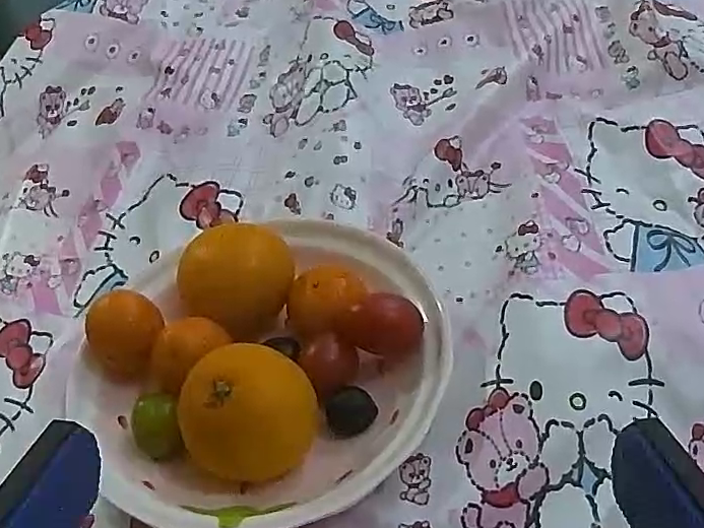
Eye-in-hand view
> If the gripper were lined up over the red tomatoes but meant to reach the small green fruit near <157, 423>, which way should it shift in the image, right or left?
Left.
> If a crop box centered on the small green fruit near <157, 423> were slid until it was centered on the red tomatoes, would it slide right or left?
Right.
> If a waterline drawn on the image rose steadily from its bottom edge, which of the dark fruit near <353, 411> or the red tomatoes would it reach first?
The dark fruit.
